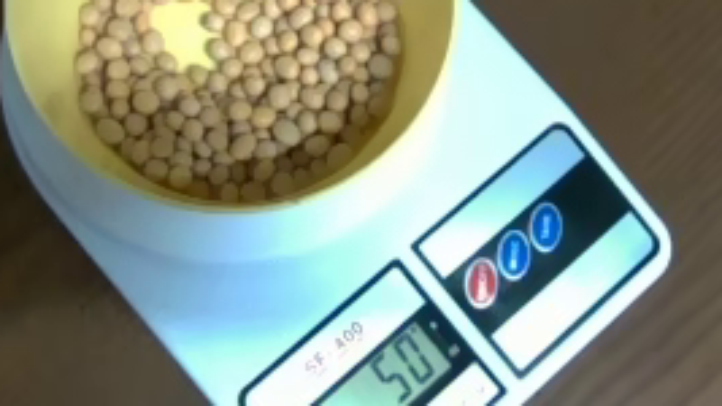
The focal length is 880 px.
### What's the distance from my viewpoint to the display at (382, 374) in cm? Answer in a sentence.
Looking through the camera, the display at (382, 374) is about 27.5 centimeters away.

### Depth of the scale at (201, 299) from the viewer in cm? Answer in a sentence.
The camera is separated from the scale at (201, 299) by 26.8 centimeters.

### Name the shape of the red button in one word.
Round

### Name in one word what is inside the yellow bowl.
Beans

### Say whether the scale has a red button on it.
Yes, it does.

### From the camera's point of view, how much farther is pixel (593, 106) than the beans at (271, 47) in cm? Answer in a sentence.
From the camera, pixel (593, 106) is more distant than the beans at (271, 47) by 6.1 centimeters.

